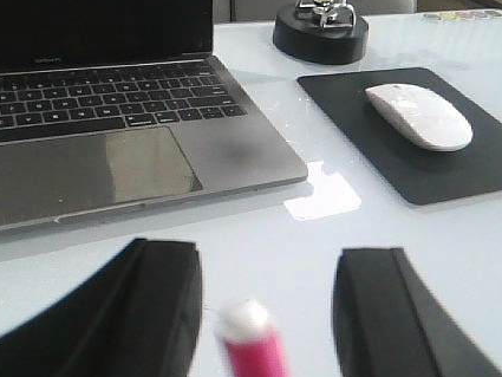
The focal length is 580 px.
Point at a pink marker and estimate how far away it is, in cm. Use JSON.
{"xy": [248, 335], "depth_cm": 14.9}
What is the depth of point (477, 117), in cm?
55.9
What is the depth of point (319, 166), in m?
0.456
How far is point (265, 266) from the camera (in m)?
0.356
